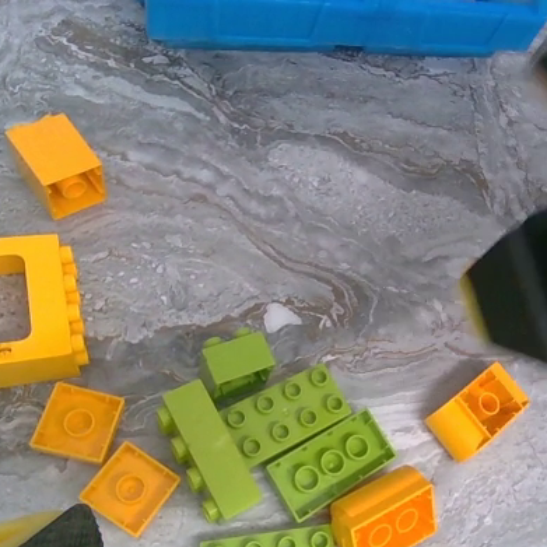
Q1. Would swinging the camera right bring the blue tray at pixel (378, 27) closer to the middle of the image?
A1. Yes

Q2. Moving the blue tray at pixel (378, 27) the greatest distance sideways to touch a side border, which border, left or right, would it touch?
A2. Left

